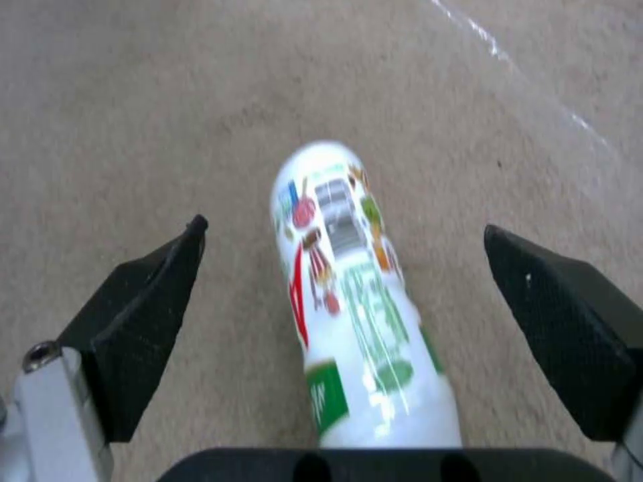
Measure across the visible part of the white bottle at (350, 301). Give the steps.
Physical size ≈ 4.5 cm
Edges: (294, 314), (404, 290)
Size in pixels = √((404 - 294)² + (314 - 290)²) = 113 px
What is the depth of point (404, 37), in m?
0.264
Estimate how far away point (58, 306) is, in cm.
18.2
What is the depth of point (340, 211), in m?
0.140
